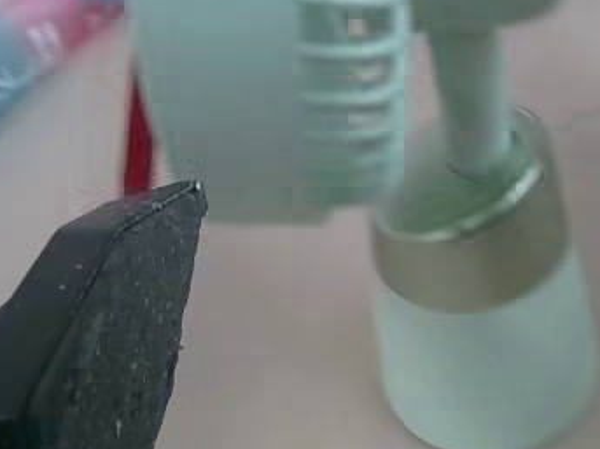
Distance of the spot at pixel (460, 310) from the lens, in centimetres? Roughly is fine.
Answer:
Looks like 20 centimetres.
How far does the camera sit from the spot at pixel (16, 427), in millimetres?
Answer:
The spot at pixel (16, 427) sits about 60 millimetres away.
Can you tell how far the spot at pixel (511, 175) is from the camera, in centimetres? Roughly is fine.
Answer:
Estimated at 18 centimetres.
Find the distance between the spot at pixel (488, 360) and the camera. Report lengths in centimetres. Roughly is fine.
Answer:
It's 20 centimetres away.
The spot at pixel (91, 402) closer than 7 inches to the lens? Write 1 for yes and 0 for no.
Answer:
1
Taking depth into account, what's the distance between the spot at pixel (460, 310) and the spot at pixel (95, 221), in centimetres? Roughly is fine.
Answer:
Around 14 centimetres.
